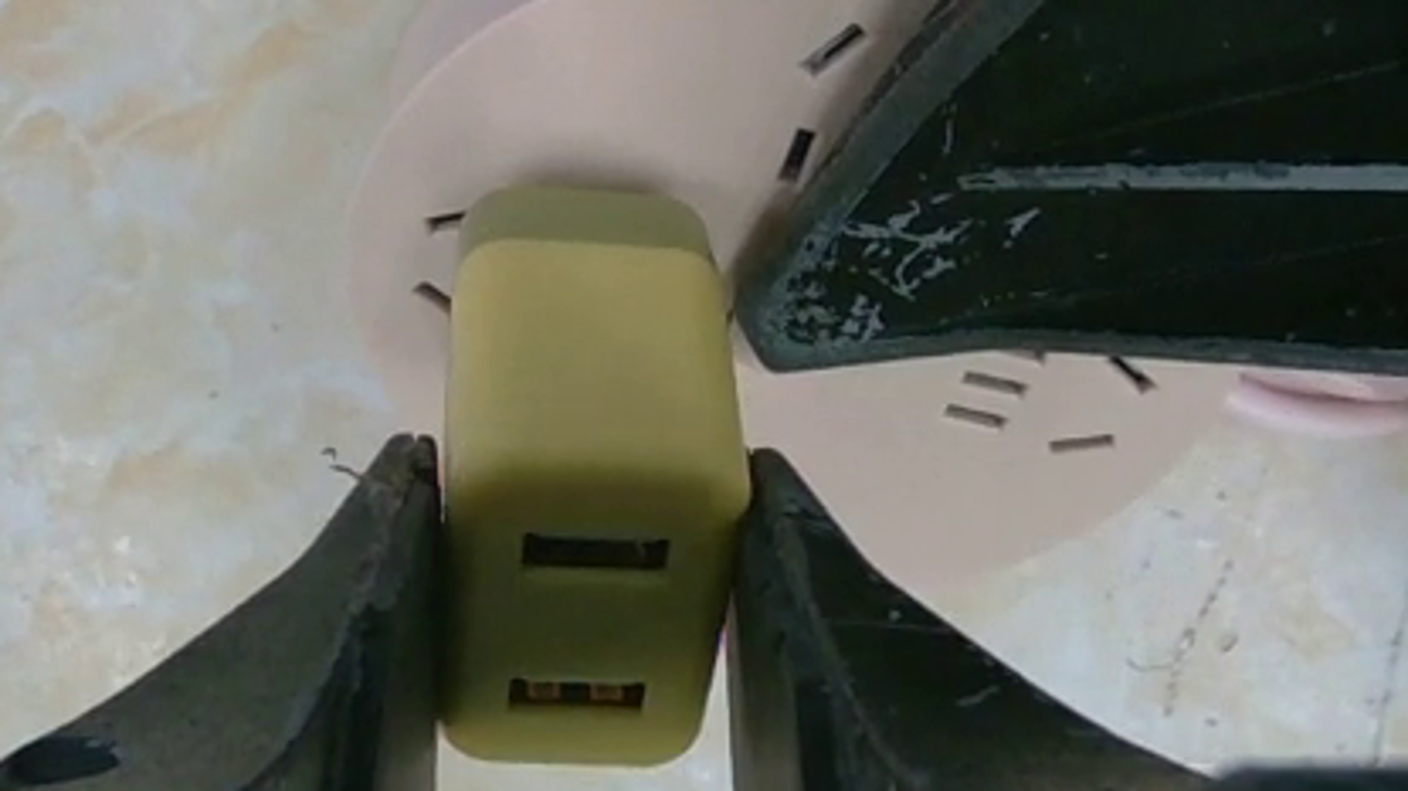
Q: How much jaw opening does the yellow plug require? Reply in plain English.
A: For the yellow plug, the width is 2.5 cm.
